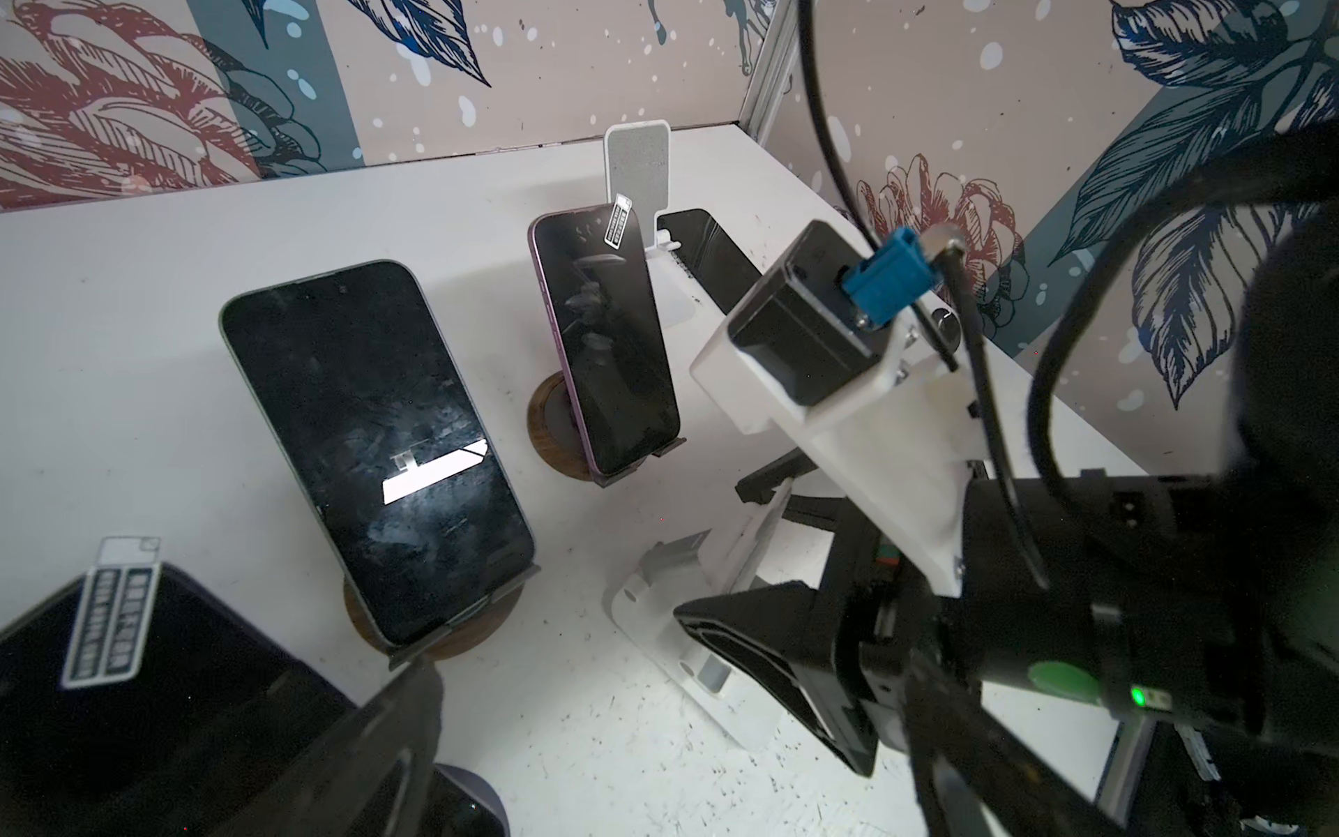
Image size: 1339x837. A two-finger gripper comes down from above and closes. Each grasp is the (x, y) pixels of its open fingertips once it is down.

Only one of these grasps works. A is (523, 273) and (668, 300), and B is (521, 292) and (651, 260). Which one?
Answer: B

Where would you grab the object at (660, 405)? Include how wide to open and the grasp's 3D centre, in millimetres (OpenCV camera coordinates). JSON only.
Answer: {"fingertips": [[528, 301], [658, 274]], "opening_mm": 86, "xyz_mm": [-41, -67, 279]}

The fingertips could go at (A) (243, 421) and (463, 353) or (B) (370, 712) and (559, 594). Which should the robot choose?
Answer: A

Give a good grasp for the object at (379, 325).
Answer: [[289, 527], [500, 428]]

